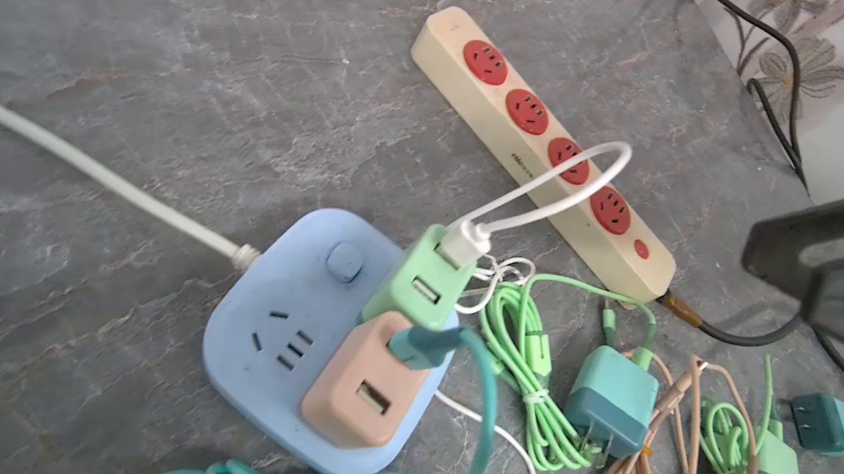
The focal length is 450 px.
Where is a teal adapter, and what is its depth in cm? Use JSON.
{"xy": [613, 390], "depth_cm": 25.1}
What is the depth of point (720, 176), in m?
0.479
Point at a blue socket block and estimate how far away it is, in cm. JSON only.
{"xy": [286, 315], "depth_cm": 19.0}
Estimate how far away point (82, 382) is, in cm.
17.5
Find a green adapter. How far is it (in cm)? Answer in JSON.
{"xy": [423, 288], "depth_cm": 17.0}
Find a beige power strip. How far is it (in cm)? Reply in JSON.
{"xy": [463, 64], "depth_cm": 31.2}
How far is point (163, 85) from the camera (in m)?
0.236
